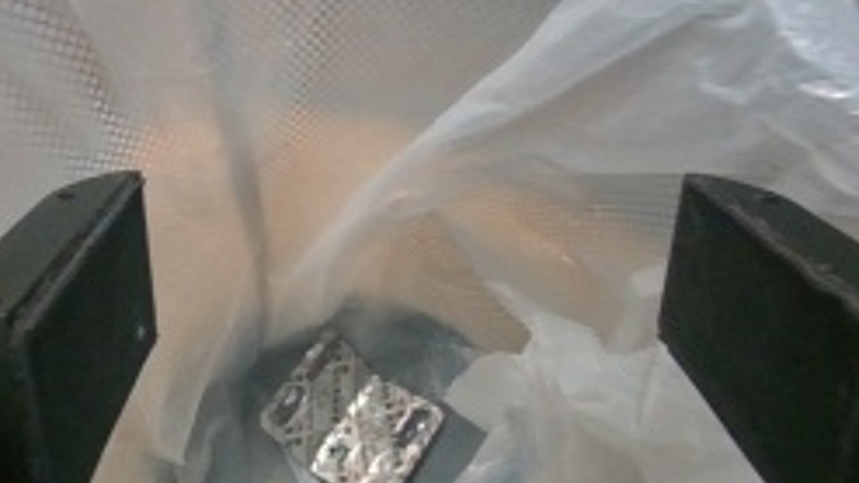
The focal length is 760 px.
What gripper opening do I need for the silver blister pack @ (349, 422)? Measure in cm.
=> 7 cm, roughly.
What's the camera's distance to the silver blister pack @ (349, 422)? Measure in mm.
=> About 355 mm from the camera.
